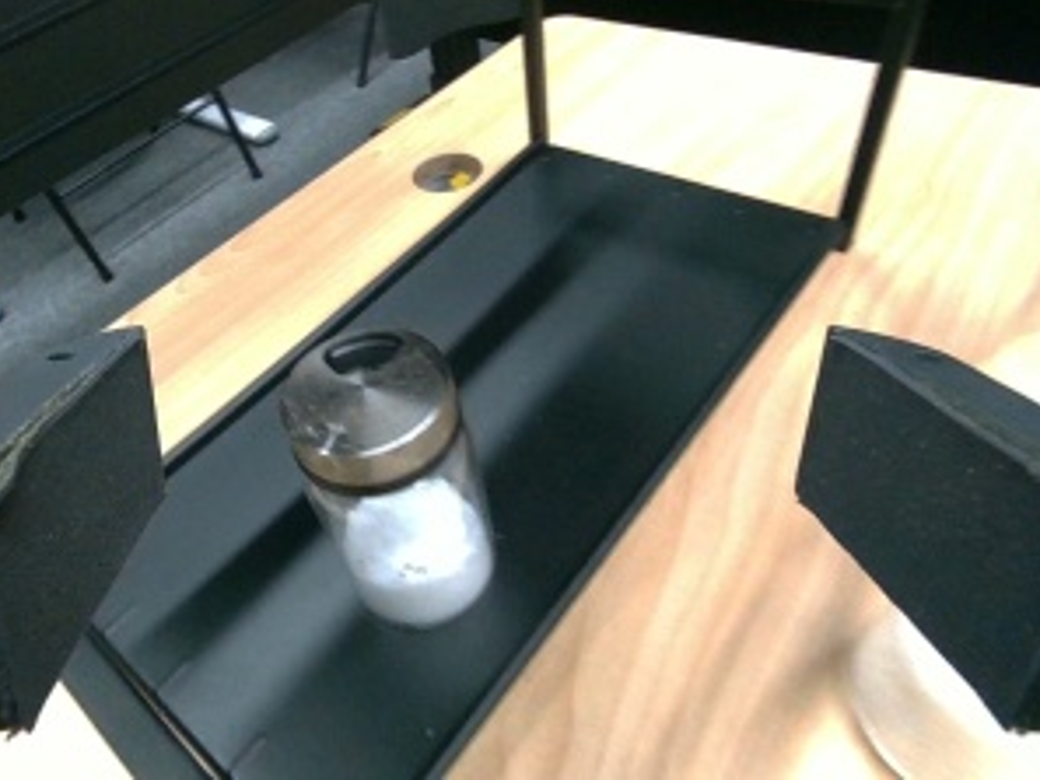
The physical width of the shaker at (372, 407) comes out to 5 centimeters.
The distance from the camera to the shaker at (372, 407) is 22 centimeters.
